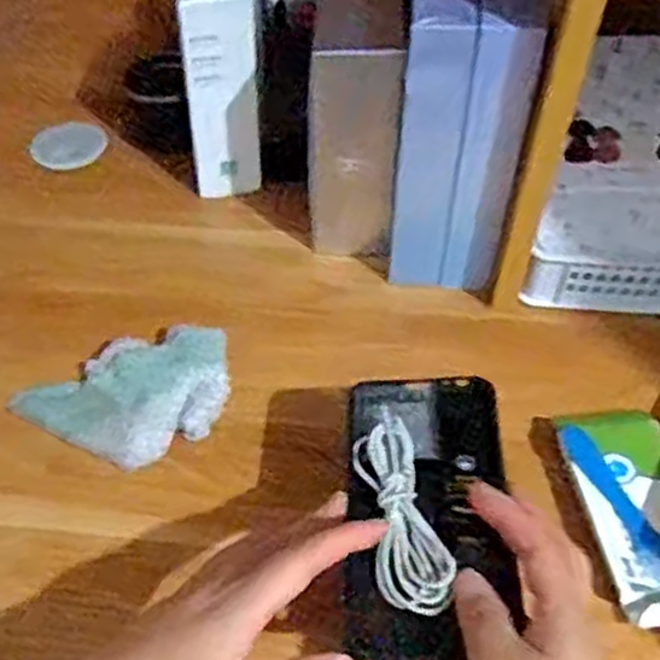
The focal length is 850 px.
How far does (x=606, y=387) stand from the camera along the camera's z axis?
1.879 ft

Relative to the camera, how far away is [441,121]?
1.723 feet

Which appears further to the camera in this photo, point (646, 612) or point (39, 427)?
point (39, 427)

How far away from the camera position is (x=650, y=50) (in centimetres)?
59.2

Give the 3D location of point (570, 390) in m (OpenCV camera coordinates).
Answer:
(0.155, 0.040, 0.573)

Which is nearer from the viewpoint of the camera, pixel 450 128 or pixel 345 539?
pixel 345 539

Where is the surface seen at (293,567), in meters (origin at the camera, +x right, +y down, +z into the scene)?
(-0.016, 0.101, 0.358)

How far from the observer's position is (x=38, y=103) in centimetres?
76.4

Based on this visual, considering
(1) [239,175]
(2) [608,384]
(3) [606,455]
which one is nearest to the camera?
(3) [606,455]

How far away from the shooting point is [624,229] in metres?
0.594

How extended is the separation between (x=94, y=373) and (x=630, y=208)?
14.74 inches

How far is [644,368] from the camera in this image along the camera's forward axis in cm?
57.8

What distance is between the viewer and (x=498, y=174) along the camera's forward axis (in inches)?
21.40

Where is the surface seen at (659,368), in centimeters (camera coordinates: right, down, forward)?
(21.2, 2.6, 57.7)

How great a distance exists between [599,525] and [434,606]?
13.6 cm

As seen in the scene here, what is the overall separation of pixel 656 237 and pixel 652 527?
8.19 inches

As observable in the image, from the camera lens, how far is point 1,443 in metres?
0.525

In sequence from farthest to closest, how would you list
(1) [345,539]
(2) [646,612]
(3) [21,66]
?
(3) [21,66]
(2) [646,612]
(1) [345,539]

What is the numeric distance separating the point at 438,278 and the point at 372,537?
10.75 inches

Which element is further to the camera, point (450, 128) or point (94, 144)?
point (94, 144)

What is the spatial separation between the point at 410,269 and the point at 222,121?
0.176 m

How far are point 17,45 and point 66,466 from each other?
417mm

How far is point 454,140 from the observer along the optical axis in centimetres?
53.4
